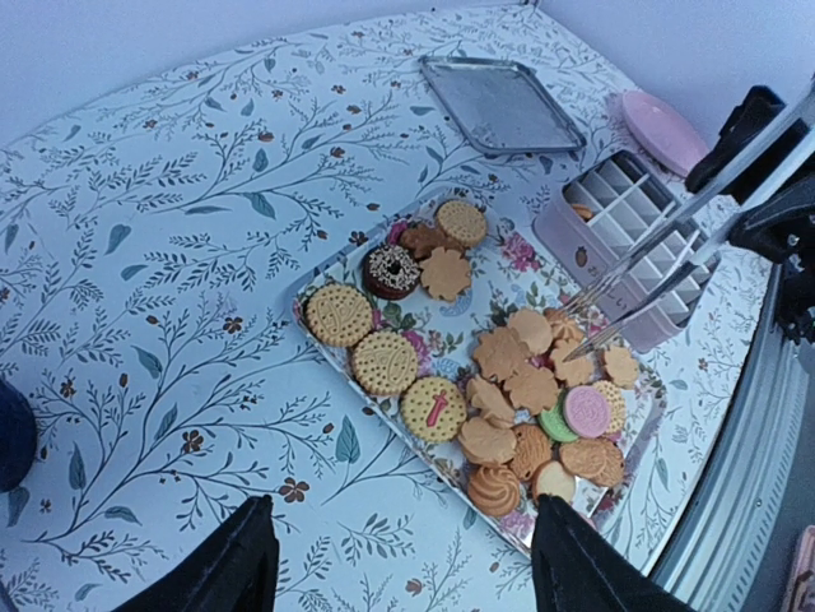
whats the distance gripper tips -> the cookie at (338, 311)
A: 0.229 m
B: 0.035 m
C: 0.122 m
D: 0.065 m
A: 0.229 m
how far is the flowered tray at (442, 330) away from the gripper tips
A: 0.250 m
B: 0.425 m
A: 0.250 m
